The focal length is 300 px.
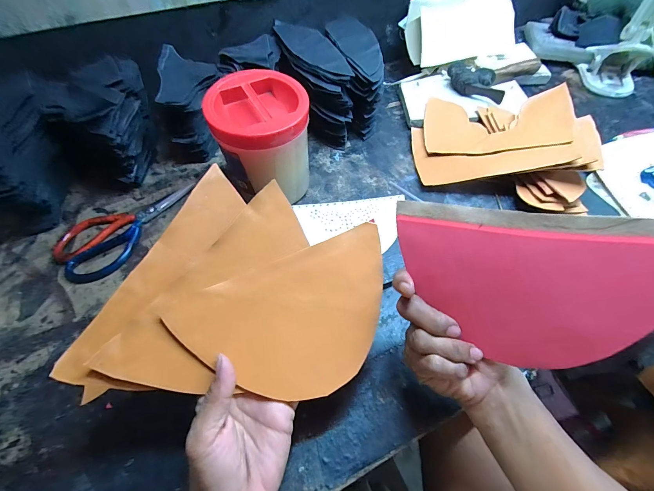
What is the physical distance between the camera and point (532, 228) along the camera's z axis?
0.204 metres

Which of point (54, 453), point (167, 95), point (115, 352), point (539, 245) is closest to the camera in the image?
point (539, 245)

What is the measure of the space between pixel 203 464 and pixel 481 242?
24.6cm

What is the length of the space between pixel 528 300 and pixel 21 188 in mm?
557

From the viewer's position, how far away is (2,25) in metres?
0.444

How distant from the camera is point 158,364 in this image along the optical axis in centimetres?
23.1

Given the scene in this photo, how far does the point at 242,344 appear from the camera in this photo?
24.3 cm

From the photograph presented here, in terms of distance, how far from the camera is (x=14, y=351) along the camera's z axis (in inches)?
13.02

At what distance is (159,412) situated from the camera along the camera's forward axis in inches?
11.64

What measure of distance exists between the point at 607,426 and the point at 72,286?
1.324 meters

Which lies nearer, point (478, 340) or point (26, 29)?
point (478, 340)

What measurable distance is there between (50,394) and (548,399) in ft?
3.398

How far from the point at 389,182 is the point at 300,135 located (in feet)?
0.535

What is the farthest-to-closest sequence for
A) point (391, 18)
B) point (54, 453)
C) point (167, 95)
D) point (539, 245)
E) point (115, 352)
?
point (391, 18), point (167, 95), point (54, 453), point (115, 352), point (539, 245)

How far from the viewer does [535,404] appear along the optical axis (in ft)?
0.802

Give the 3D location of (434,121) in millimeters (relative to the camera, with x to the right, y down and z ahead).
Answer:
(183, -210, 515)

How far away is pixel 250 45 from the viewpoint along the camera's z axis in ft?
1.692

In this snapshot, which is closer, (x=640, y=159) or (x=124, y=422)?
(x=124, y=422)

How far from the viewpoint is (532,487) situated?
0.237m

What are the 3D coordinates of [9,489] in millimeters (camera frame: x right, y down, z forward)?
(-272, 209, 261)

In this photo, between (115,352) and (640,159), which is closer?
(115,352)

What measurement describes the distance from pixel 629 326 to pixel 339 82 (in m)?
0.428

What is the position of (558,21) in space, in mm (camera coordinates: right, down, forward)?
(521, -504, 684)
